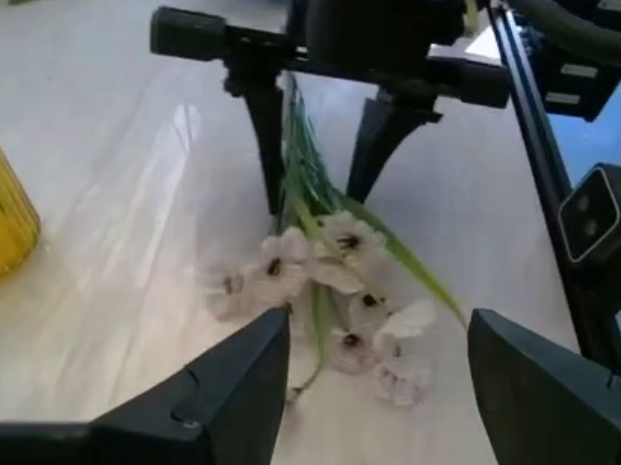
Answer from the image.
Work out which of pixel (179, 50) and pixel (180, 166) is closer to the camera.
Pixel (179, 50).
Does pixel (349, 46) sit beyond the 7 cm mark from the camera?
Yes.
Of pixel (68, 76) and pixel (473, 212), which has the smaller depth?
Pixel (473, 212).
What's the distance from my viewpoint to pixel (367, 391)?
23.6 cm.
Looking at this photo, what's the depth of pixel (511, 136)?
37.9 cm.
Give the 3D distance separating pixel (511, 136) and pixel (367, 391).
24.5 cm.
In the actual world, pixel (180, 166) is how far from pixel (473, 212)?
19.6 cm.
